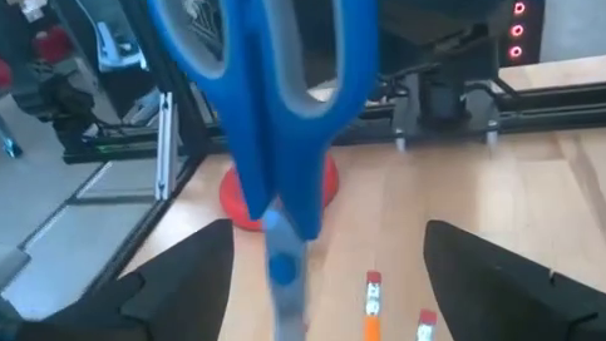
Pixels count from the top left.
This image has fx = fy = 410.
Prompt: Need depth of the surface at (16,122) from the camera. [m] Answer in a sentence.
Response: The estimated depth of the surface at (16,122) from the camera is 3.692 metres.

Prompt: How far into the scene is the scissors @ (261,77), counting from the camera, in m? Answer in a sentence.
Response: The distance between the lens and the scissors @ (261,77) is 0.099 metres.

Prompt: Can you tell me which is farther away, the surface at (345,334) or the surface at (532,156)? Answer in a sentence.
Response: Of the pair the surface at (345,334) and the surface at (532,156), the one farther out is the surface at (532,156).

Prompt: For this image, is the surface at (482,181) less than 0.32 metres away from the camera? Answer yes or no.
Response: No

Prompt: I'm checking: the surface at (349,261) further than 0.2 metres from the camera? Answer yes or no.
Response: Yes

Prompt: Would the surface at (340,181) be more than 0.9 metres from the camera in this shot? Answer yes or no.
Response: No

Prompt: Guess how far the surface at (566,89) is from the lens. [m] Answer in a sentence.
Response: The depth of the surface at (566,89) is 0.496 metres.

